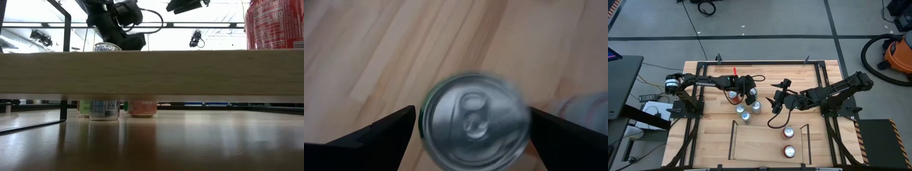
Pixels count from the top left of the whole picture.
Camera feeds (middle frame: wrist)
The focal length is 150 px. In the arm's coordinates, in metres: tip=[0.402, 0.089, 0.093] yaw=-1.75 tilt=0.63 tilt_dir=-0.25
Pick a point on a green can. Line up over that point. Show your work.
Green can: pixel (474, 118)
Going straight down, the gripper lands at: (471, 113)
Offset right in the picture: about -0.002 m
Offset up in the picture: about -0.006 m
Picture right, in the arm's axes = (cos(yaw), sin(yaw)) = (cos(-1.75), sin(-1.75)) = (-0.178, -0.984)
Picture up, in the arm's axes = (-sin(yaw), cos(yaw)) = (0.984, -0.178)
Move = offset right * picture right + offset up * picture up = -0.002 * (-0.178, -0.984) + (-0.006) * (0.984, -0.178) = (-0.006, 0.003) m
Target = tip + move = (0.402, 0.089) + (-0.006, 0.003) = (0.396, 0.092) m
Distance to move = sqrt((-0.006)^2 + 0.003^2) = 0.007 m
Lined up before the move (within 0.02 m)? 0.007 < 0.02, so yes
